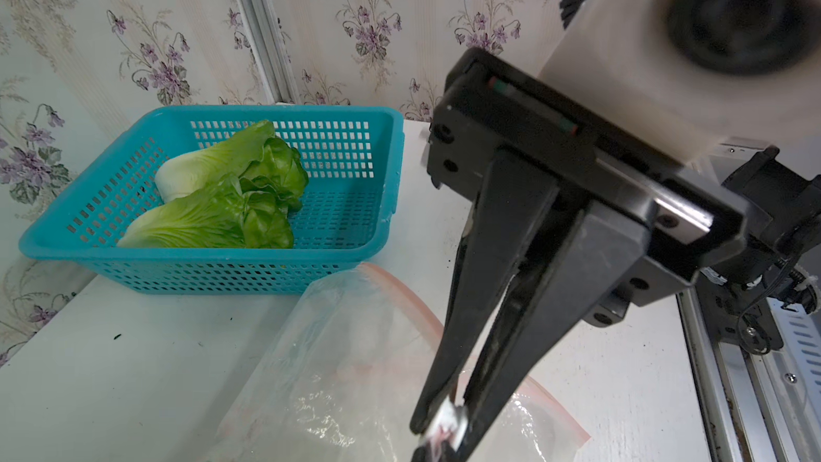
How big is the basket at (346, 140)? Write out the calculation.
Real size ≈ 35.9 cm
Opposite edges: (56, 198), (396, 200)
Size in pixels = √((396 − 56)² + (200 − 198)²) = 340 px
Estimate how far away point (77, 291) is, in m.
0.45
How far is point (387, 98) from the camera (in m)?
0.73
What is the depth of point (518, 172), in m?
0.10
